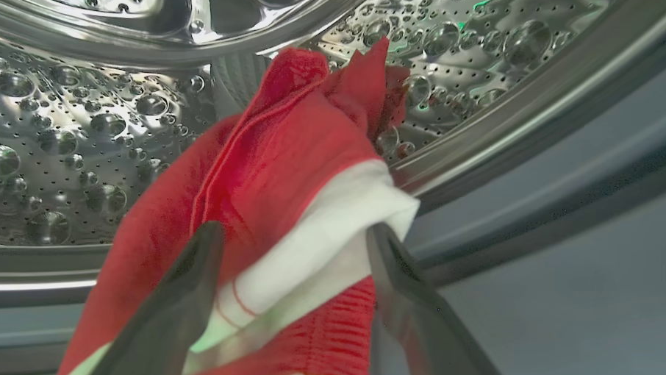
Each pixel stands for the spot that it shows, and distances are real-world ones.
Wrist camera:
[INFO] the spot at (125, 29) → the spot at (38, 16) length: 6.4 cm
[INFO] 3D distance between the spot at (312, 18) and the spot at (57, 33): 21.4 cm
[INFO] the spot at (125, 29) distance from viewpoint: 28.7 cm
[INFO] closest between the spot at (57, 33) and the spot at (222, 174): the spot at (222, 174)
[INFO] depth reading for the spot at (34, 286): 11.1 cm
[INFO] the spot at (312, 18) vs the spot at (6, 276) farther: the spot at (312, 18)
